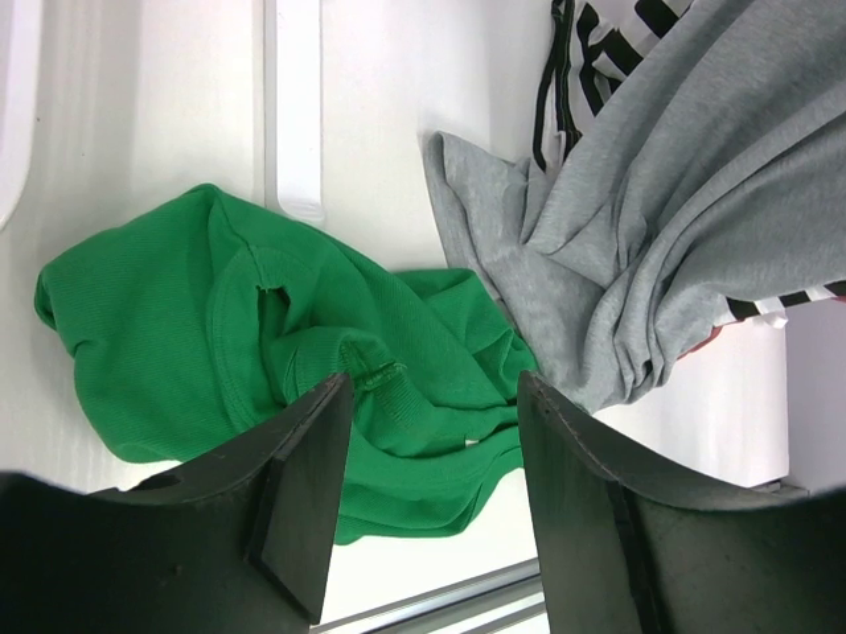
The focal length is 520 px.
left or right to line up w/ the green fabric at (201,313)?
Answer: Left.
What is the forward (approach-axis) distance from the jaw tips to the green fabric at (201,313)?
Answer: About 9.6 cm.
